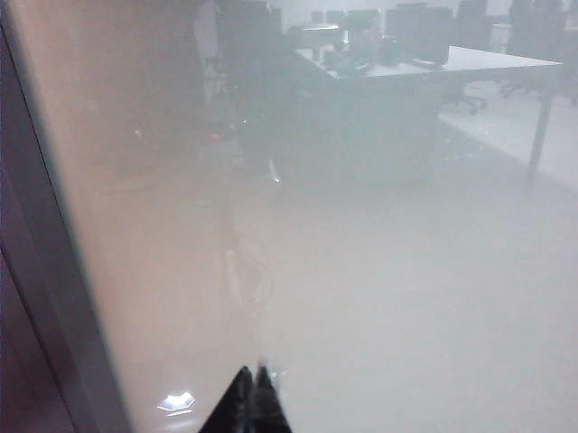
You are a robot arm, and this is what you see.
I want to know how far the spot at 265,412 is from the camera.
The camera is 3.1 inches from the spot at 265,412.
